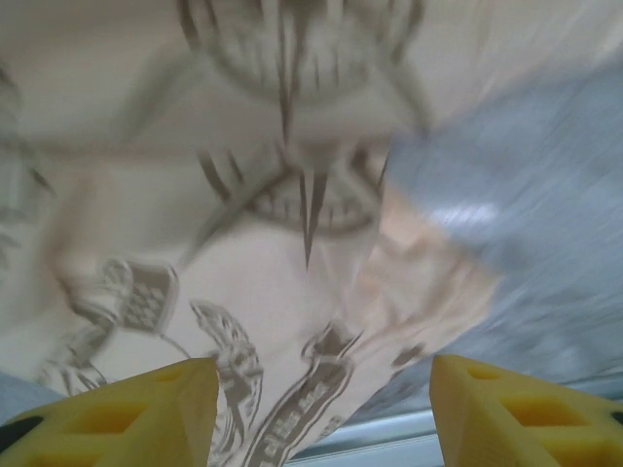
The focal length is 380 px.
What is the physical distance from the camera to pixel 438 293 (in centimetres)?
16.1

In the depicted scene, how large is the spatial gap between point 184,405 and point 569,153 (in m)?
0.156

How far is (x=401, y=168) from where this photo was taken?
0.138 meters

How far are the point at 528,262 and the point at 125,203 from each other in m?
0.160

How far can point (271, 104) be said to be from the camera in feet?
0.404

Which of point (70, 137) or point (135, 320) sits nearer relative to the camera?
point (70, 137)

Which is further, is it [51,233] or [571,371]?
[571,371]

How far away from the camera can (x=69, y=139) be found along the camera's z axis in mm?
118

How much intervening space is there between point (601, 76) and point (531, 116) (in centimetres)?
2.8

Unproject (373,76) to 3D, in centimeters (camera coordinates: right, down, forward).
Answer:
(1.9, -5.2, 12.4)

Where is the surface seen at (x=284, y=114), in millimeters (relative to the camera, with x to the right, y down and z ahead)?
(-10, -39, 125)

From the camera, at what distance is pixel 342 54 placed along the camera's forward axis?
121mm

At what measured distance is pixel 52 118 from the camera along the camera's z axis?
0.115m

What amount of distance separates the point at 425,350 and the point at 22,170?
16.8cm

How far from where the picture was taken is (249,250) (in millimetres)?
141

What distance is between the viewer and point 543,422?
0.231 feet

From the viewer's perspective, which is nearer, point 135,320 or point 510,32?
point 510,32

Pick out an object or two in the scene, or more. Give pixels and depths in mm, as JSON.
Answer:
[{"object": "blurred printed cloth", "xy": [274, 293], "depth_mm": 149}]
